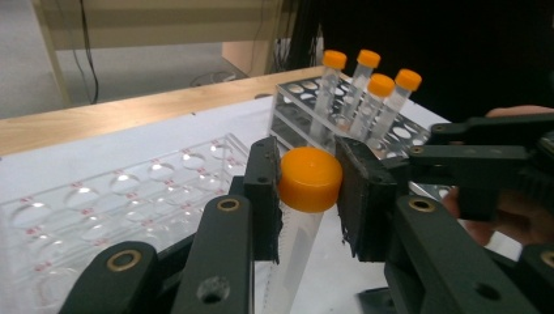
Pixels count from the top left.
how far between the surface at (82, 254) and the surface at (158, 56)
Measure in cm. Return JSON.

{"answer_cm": 231.4}

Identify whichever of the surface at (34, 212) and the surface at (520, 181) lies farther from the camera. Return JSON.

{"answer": "surface at (34, 212)"}

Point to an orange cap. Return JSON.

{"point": [310, 178]}

